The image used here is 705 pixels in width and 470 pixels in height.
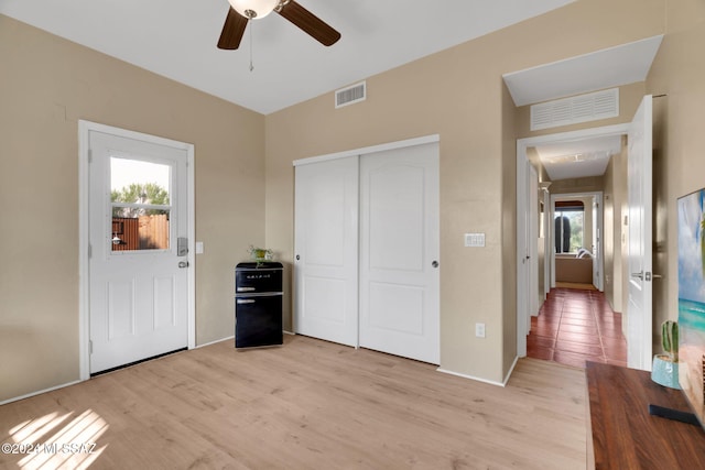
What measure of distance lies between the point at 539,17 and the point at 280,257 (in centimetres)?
351

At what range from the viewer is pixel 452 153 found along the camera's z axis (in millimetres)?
2908

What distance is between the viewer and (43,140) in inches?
103

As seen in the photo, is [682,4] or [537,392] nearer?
[682,4]

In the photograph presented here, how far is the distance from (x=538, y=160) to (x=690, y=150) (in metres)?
3.56

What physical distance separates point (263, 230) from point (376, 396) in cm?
265

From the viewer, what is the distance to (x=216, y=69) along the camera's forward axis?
10.7 ft

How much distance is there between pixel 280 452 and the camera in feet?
6.17

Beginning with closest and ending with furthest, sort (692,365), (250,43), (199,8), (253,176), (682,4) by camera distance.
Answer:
(692,365)
(682,4)
(199,8)
(250,43)
(253,176)

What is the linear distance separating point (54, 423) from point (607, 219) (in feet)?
24.6

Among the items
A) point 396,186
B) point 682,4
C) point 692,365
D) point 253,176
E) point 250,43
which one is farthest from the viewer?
point 253,176

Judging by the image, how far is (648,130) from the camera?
6.60 ft

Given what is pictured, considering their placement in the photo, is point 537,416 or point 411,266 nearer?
point 537,416

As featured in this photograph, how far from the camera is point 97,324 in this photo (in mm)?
2908

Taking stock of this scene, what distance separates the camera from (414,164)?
10.5 feet

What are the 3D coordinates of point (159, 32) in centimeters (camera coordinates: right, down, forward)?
(-156, -164, 266)

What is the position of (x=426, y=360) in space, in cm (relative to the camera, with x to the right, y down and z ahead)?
(70, 119, 312)

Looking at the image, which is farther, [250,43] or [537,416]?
[250,43]

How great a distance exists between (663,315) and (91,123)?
4.60 m

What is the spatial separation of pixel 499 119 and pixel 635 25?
96 cm

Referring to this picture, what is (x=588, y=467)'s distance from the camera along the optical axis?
102 cm

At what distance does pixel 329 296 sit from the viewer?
12.5 feet

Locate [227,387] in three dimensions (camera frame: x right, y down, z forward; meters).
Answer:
(-1.01, 1.24, 2.67)
